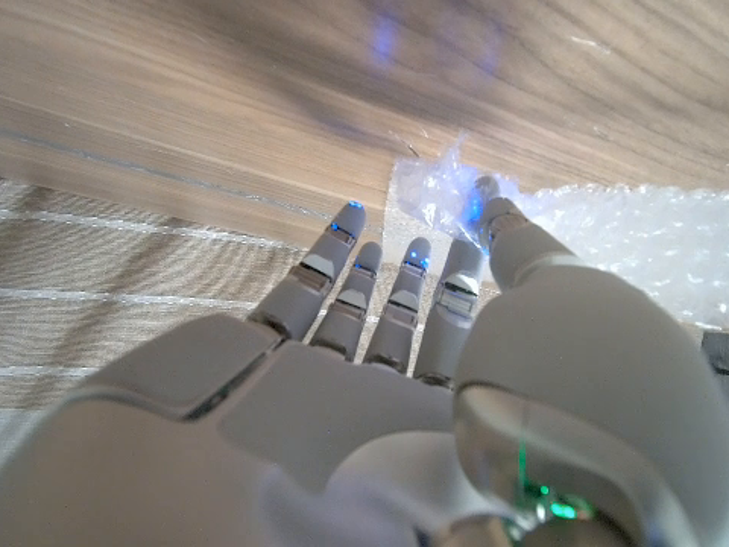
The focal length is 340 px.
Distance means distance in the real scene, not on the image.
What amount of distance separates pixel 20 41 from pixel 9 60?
0.101 ft

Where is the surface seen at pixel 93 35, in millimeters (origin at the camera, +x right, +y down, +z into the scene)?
(-115, -95, 168)

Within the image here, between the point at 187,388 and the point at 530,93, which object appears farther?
the point at 530,93

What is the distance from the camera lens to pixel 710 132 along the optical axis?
121 millimetres

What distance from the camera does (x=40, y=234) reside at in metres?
0.57

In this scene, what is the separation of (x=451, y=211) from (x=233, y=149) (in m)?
0.19

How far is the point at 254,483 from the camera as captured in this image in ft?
0.17

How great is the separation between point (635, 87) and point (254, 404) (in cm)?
15.2

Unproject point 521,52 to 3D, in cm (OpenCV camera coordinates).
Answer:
(5.4, -7.0, 11.2)

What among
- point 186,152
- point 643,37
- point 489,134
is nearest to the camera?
point 643,37

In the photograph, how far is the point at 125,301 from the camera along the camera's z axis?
0.59 m

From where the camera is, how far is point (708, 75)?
9.8cm

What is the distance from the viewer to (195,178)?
35.1 cm

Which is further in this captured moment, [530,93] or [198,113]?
[198,113]

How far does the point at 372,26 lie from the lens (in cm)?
11.9

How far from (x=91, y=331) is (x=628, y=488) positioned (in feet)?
2.32

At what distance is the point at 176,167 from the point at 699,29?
14.01 inches

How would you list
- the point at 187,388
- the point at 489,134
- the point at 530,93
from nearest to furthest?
the point at 187,388
the point at 530,93
the point at 489,134

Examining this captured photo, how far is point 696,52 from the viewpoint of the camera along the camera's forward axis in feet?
0.30

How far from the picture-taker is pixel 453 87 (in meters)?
0.14

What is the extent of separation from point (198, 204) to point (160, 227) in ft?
0.62

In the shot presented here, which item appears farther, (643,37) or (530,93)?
(530,93)

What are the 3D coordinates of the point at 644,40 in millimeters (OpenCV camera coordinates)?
(86, -66, 94)
